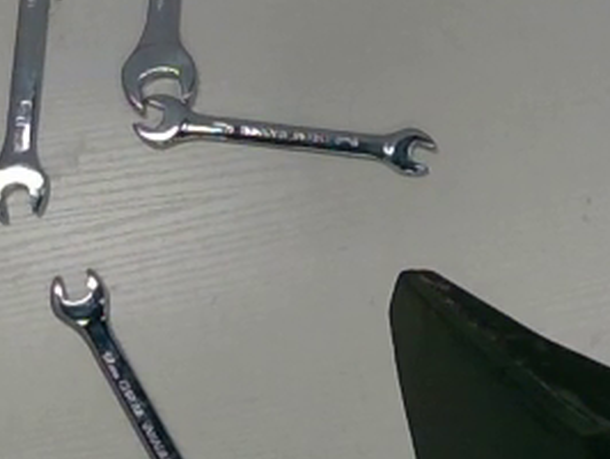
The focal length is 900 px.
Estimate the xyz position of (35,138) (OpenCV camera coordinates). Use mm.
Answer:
(-125, -42, 402)

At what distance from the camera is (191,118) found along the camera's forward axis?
40.8cm

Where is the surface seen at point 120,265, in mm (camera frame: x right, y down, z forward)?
(-82, 16, 393)

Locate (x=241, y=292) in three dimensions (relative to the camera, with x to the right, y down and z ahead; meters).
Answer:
(-0.028, 0.027, 0.393)

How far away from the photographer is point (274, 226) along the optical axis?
400mm

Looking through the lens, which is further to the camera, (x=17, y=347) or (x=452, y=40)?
(x=452, y=40)

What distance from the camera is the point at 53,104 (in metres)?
0.407

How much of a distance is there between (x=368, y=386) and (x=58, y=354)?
0.133m

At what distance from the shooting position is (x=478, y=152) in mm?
411

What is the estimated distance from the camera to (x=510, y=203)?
407 mm

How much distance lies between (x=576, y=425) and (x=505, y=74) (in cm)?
35.0

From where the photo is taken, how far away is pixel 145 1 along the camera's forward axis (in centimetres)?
42.0

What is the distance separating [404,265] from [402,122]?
0.213ft

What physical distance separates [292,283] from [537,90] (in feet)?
0.465

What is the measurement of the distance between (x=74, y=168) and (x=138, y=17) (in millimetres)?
80

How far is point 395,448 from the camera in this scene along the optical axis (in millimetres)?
383

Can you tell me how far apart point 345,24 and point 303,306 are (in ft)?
0.438

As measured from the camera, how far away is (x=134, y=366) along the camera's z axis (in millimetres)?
384

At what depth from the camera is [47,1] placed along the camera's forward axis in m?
0.417

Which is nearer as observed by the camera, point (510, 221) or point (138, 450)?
point (138, 450)

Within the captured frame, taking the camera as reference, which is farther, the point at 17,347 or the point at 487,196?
the point at 487,196
